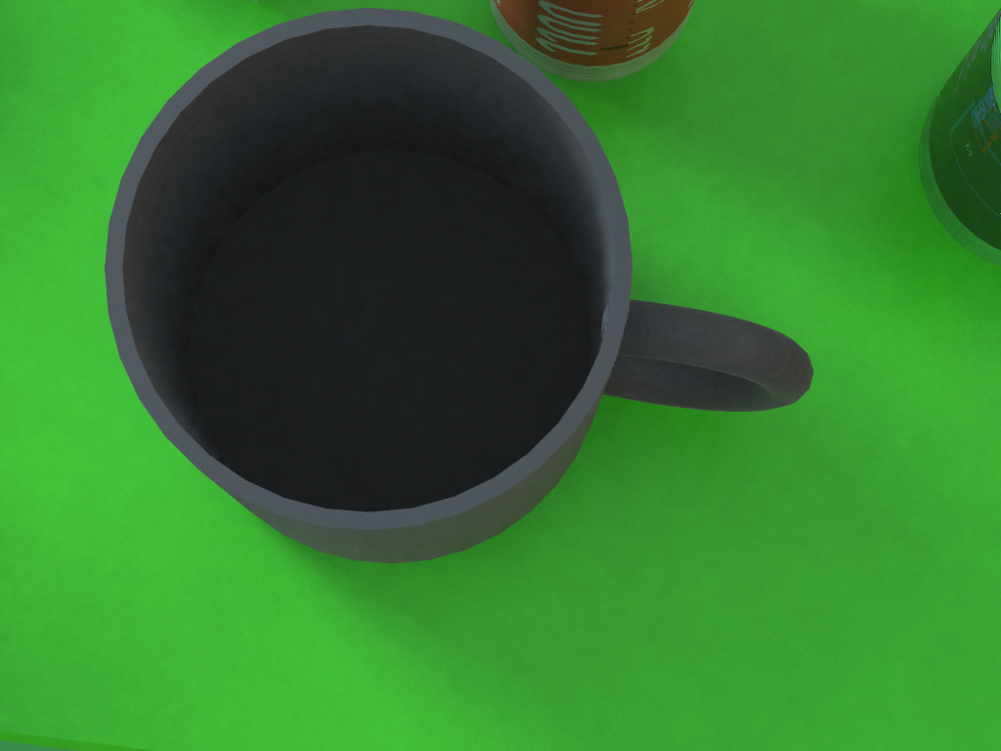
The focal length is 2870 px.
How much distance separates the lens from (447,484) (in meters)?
0.59

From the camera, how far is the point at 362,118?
561 mm

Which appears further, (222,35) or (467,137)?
(222,35)

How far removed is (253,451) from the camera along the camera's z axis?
1.925ft

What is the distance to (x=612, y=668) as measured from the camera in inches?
23.08

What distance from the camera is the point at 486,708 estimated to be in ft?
1.92

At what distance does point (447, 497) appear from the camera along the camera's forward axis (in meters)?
0.59

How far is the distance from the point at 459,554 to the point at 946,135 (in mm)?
130

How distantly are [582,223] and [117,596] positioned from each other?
0.424 ft

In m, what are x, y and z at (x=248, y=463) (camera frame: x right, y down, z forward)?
(-0.051, 0.018, 0.587)

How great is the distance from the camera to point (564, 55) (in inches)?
22.80

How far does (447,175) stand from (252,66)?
10.7 centimetres

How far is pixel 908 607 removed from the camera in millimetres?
588

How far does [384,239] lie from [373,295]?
0.039 ft

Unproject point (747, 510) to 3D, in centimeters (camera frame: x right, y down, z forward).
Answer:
(5.1, 2.8, 59.0)

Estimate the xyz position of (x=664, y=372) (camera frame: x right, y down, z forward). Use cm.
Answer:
(3.2, -0.1, 56.2)

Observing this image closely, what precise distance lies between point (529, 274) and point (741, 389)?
0.07 m

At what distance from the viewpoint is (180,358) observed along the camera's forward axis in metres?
0.57

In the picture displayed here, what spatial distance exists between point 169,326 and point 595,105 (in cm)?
10.7
